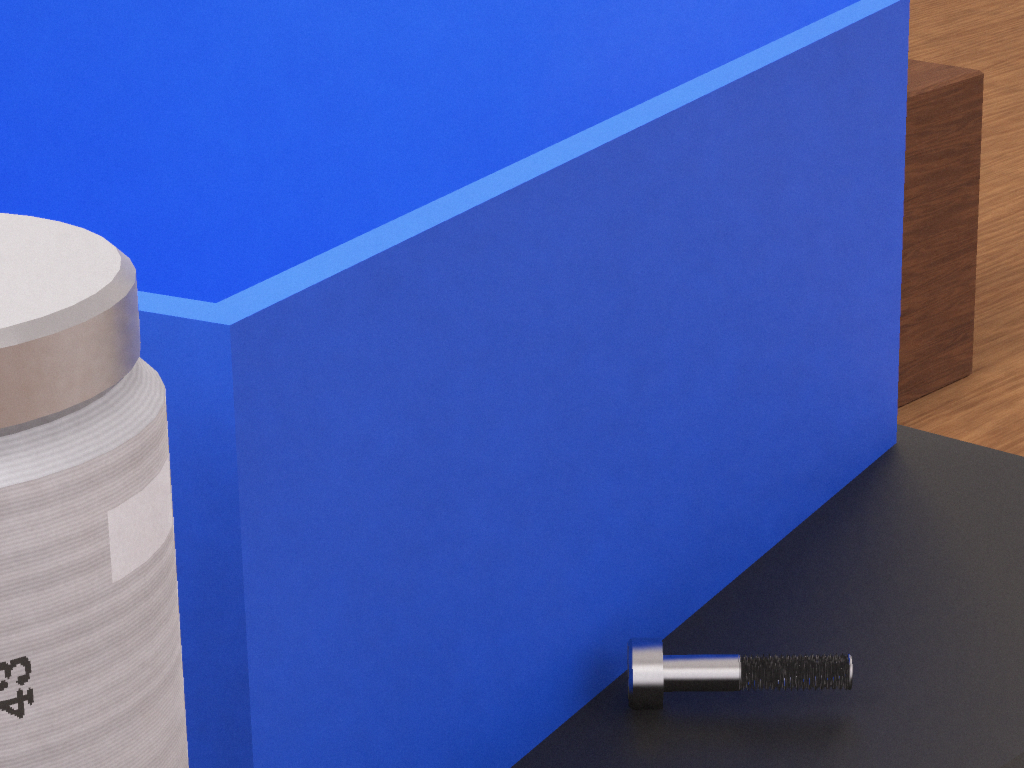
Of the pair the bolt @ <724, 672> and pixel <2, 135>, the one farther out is pixel <2, 135>.
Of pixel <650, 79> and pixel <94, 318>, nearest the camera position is pixel <94, 318>.
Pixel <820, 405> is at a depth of 0.677m.
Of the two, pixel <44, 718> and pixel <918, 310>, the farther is pixel <918, 310>.
